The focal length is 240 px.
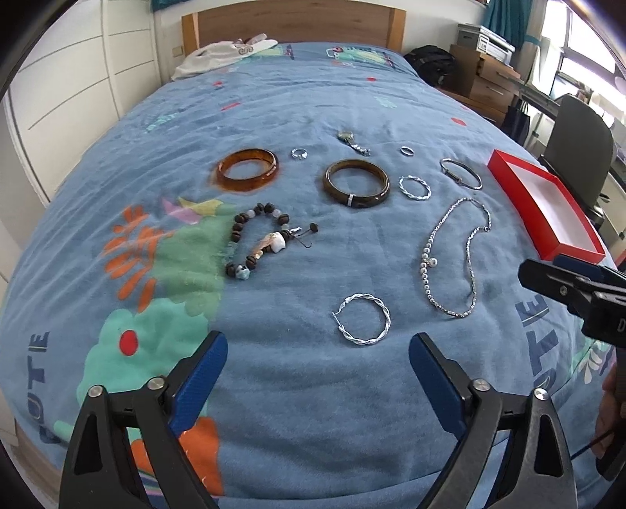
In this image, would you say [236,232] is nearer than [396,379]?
No

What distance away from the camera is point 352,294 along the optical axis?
7.15 inches

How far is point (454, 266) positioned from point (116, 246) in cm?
34.5

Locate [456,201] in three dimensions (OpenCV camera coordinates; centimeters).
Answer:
(16.4, -7.7, 24.4)

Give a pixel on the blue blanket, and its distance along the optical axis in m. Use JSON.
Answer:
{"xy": [282, 411], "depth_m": 0.130}

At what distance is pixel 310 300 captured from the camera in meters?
0.177

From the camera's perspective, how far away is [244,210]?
22.1 centimetres

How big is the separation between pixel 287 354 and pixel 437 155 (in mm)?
337

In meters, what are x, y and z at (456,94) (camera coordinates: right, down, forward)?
(0.988, -1.231, 1.179)

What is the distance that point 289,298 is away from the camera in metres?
0.178

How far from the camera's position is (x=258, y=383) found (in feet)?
0.459

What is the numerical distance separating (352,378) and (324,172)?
0.214 meters

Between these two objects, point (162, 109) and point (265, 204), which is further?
point (162, 109)

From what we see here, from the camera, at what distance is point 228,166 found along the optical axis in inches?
10.41

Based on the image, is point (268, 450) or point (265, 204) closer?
point (268, 450)

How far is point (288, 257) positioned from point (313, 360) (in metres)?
0.087

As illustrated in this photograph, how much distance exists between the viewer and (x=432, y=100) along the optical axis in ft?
1.848

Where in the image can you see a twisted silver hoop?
(363, 320)

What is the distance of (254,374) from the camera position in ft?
0.470
